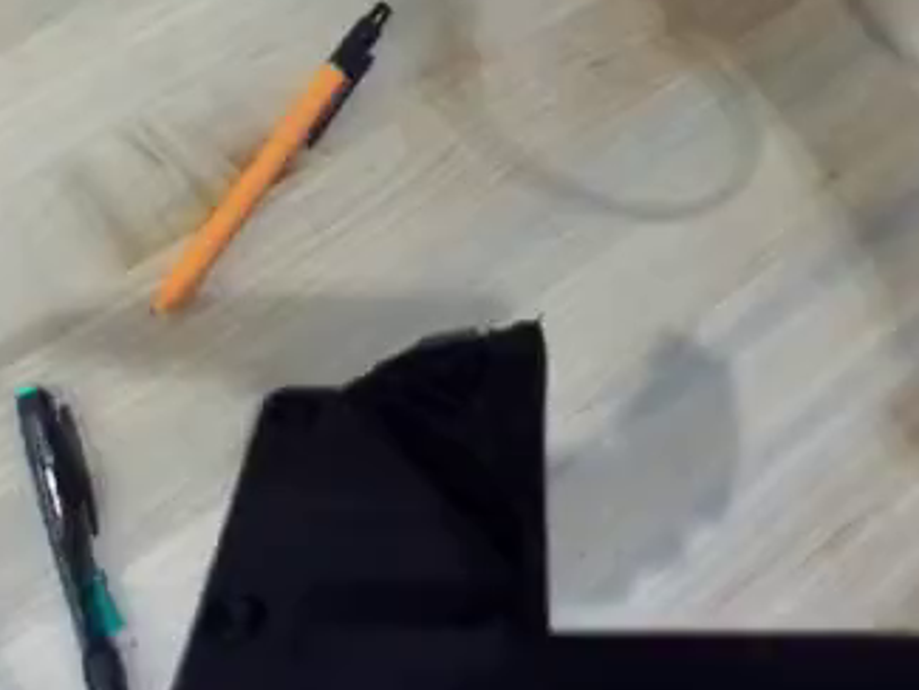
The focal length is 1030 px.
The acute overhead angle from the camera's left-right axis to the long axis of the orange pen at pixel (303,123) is 57°.
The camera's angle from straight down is 10°.
